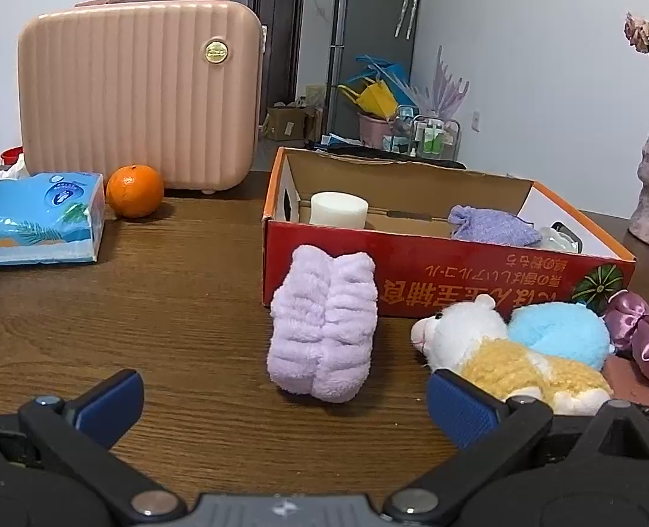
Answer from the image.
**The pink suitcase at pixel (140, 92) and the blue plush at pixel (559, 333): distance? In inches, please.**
19 in

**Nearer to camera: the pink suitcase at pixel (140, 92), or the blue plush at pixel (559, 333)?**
The blue plush

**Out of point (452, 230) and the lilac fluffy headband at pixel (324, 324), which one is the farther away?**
Point (452, 230)

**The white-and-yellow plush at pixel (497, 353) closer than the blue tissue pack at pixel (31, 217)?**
Yes

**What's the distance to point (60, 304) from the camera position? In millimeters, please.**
296 mm

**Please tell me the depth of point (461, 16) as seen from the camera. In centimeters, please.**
197 cm

